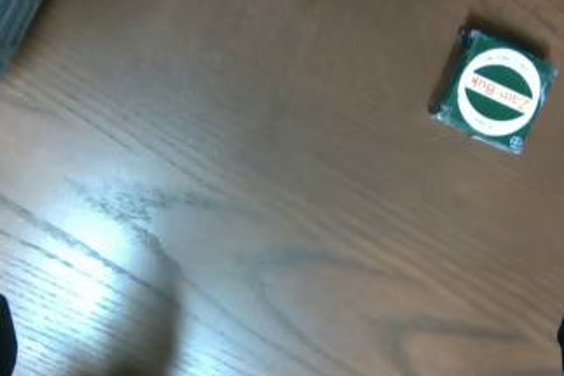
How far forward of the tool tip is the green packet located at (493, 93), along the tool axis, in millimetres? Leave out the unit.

264

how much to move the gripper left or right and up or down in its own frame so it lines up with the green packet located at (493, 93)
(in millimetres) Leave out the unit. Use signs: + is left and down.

(-134, 68)

